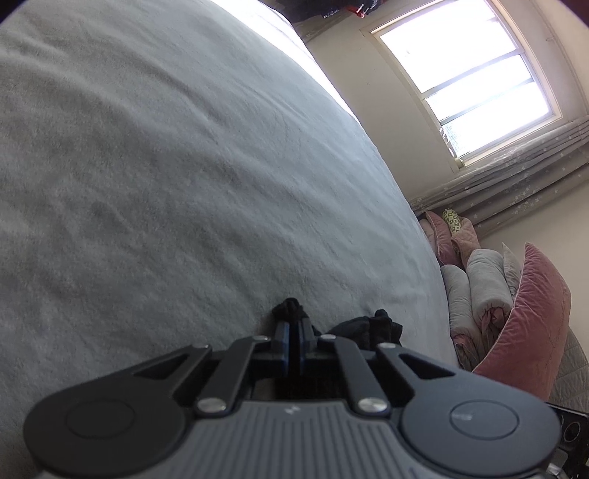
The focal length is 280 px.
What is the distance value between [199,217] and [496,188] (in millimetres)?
2413

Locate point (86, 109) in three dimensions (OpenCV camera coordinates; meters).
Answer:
(-0.106, -0.077, 0.096)

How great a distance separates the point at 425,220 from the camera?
1991 millimetres

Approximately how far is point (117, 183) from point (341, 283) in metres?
0.19

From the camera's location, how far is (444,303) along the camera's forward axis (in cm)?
88.0

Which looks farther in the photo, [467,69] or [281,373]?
[467,69]

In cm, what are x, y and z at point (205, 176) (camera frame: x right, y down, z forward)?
(-5.2, -5.0, 15.4)

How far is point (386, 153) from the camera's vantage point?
2032 mm

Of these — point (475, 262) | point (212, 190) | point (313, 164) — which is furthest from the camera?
point (475, 262)

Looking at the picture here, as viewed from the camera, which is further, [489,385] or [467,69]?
[467,69]

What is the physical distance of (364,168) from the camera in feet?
1.93

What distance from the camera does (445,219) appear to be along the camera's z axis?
1878 mm

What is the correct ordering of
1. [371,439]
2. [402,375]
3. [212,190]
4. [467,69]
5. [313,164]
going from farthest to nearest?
[467,69], [313,164], [212,190], [402,375], [371,439]

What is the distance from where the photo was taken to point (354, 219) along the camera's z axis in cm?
35.3

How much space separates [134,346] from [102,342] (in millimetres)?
13

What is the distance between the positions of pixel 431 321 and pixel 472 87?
2.28m

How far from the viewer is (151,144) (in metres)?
0.13

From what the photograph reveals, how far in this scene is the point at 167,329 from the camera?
9.9 centimetres

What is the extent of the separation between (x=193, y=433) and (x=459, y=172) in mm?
2427

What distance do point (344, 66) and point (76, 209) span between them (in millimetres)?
2326

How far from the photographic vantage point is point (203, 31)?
0.807ft

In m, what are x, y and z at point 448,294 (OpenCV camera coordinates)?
(0.694, 0.152, 1.078)

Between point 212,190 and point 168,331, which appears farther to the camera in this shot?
point 212,190
